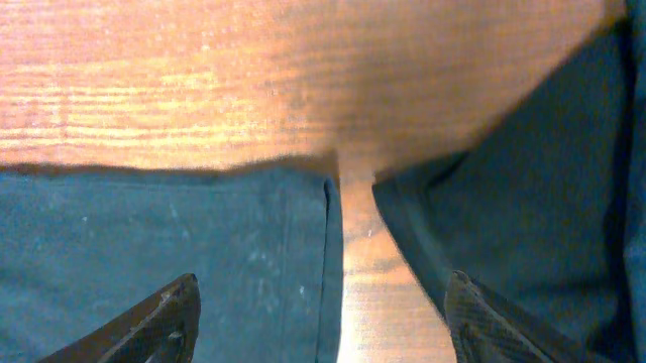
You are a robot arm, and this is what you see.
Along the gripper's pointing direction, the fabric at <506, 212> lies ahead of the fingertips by 77 mm.
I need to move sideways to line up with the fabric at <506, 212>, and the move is 97 mm right.
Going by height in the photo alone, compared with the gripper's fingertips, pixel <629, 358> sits lower.
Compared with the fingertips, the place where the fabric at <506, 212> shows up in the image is higher.
